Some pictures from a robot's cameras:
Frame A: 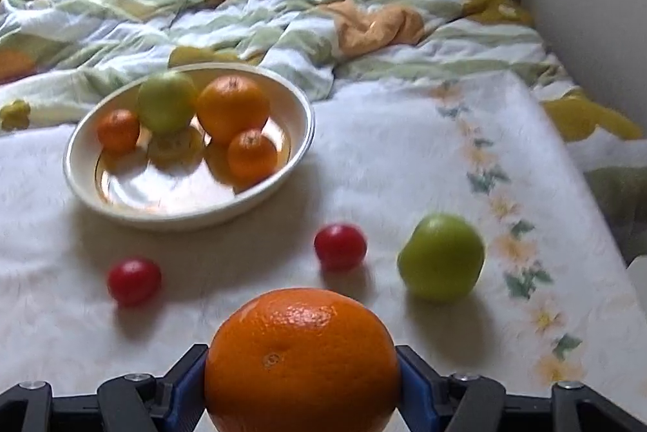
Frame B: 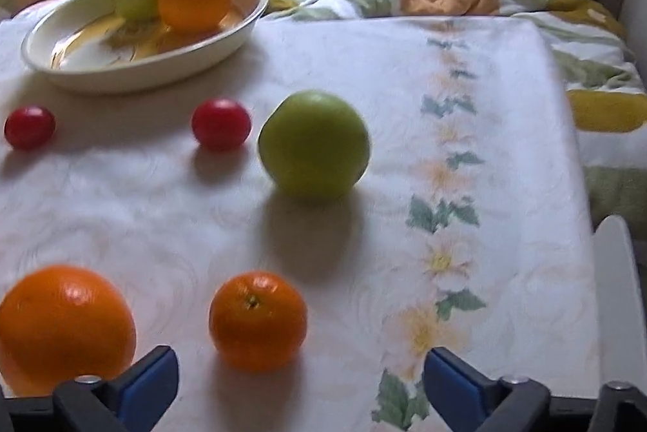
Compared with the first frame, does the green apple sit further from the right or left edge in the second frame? right
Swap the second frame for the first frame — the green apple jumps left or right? right
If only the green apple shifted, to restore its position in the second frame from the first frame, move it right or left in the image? left
